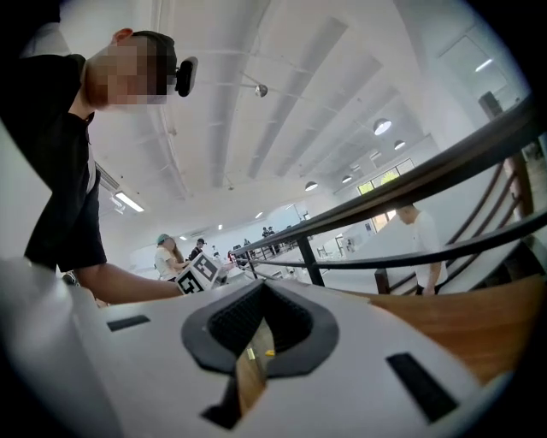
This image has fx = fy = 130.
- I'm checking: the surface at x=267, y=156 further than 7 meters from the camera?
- no
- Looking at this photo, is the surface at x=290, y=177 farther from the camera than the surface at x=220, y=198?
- yes
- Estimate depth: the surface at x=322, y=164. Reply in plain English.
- Roughly 5.73 meters.
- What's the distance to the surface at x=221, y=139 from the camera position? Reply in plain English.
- Approximately 2.94 meters.
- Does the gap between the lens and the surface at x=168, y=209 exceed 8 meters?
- no
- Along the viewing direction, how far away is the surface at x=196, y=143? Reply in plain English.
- I'd say 2.65 meters.
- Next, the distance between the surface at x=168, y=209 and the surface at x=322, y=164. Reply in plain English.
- Roughly 6.78 meters.
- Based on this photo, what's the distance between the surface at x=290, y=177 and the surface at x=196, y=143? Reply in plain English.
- Roughly 4.30 meters.
